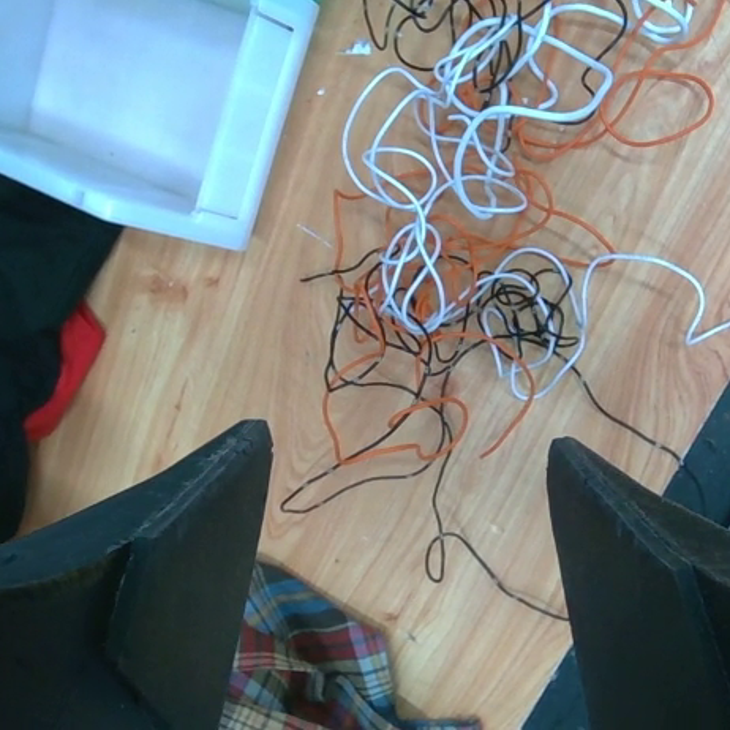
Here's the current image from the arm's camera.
| hand lateral shift for the white bin at (103, 81) | 17.4 cm to the left |
| required lateral move for the cloth at (312, 675) | left |
